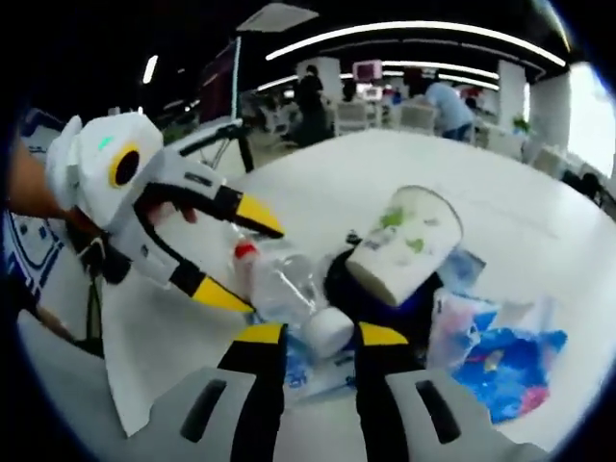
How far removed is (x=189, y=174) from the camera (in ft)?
0.454

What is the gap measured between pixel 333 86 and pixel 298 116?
5.599ft

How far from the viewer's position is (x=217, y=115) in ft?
1.495

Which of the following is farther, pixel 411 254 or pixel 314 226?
pixel 314 226

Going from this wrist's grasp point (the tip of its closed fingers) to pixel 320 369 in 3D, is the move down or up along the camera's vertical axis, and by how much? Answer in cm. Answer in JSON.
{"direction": "down", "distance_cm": 3.9}

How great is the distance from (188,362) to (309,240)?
19.9cm

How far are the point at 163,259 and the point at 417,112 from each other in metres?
2.518

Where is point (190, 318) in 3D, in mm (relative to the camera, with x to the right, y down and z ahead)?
(-137, 90, 174)

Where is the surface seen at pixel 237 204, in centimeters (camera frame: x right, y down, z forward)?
(-6.6, -2.4, 15.7)

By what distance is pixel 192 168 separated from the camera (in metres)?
0.141

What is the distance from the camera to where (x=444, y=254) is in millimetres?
133

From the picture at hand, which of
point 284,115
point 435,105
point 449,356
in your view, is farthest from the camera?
point 284,115

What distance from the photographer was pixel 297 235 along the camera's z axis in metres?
0.267

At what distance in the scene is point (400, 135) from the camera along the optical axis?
0.743 metres

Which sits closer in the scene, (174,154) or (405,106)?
(174,154)

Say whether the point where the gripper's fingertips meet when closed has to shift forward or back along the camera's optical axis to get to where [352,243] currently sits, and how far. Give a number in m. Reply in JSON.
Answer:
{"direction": "forward", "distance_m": 0.084}

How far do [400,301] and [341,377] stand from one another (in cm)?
6.7

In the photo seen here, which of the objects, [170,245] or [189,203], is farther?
[170,245]

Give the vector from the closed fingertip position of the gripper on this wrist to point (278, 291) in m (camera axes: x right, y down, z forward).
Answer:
(-0.039, -0.014, 0.013)

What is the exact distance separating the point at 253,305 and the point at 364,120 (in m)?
2.875

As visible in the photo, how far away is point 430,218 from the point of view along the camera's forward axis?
0.421ft

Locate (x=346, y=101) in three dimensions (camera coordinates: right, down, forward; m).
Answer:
(0.383, -1.808, 2.341)

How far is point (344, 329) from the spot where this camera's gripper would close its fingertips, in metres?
0.019

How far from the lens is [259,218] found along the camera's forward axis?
0.539 feet

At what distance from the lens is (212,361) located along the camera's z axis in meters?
0.136

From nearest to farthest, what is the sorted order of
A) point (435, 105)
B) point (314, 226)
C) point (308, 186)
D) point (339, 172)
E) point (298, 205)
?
point (314, 226)
point (298, 205)
point (308, 186)
point (339, 172)
point (435, 105)

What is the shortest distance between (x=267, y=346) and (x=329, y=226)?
8.21 inches
